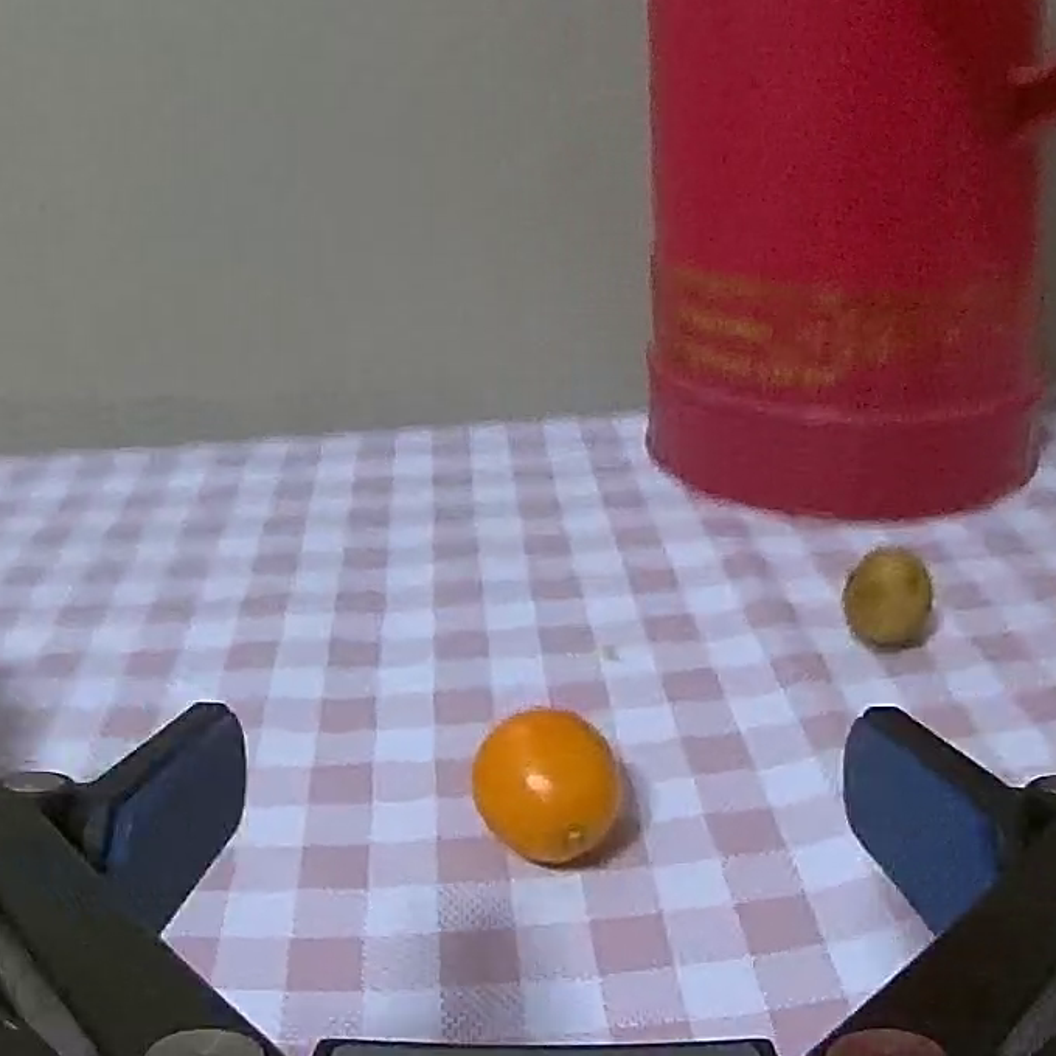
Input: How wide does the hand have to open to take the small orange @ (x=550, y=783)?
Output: roughly 33 millimetres
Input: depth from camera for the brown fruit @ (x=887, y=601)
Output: roughly 298 millimetres
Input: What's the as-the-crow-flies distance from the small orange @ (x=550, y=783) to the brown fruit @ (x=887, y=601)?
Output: roughly 117 millimetres
